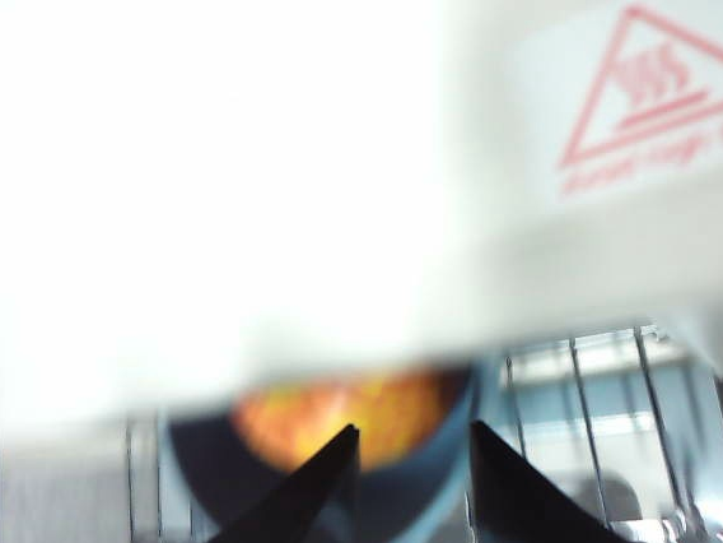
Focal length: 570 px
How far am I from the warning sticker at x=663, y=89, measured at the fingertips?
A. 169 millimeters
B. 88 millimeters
B.
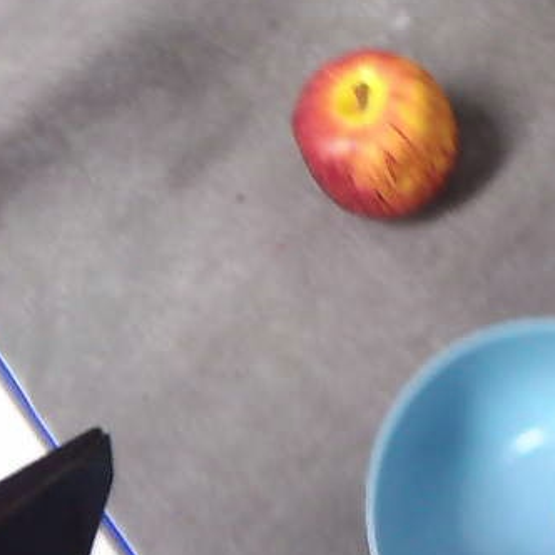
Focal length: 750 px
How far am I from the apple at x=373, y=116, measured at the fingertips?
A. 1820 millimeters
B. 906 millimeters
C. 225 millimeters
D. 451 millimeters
C.
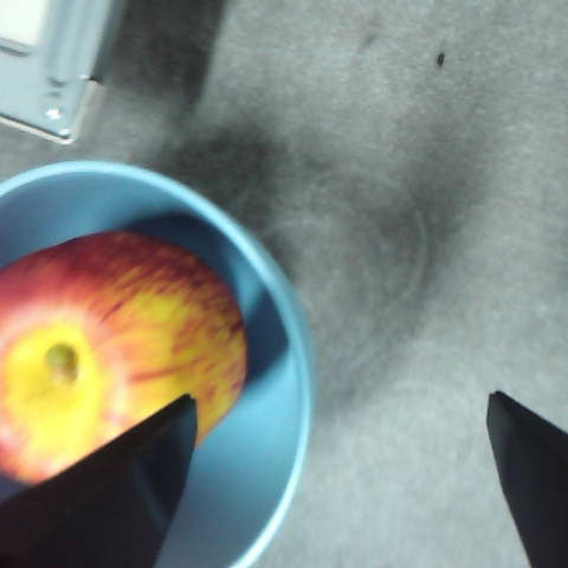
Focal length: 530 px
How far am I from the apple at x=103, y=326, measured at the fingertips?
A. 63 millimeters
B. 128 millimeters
A.
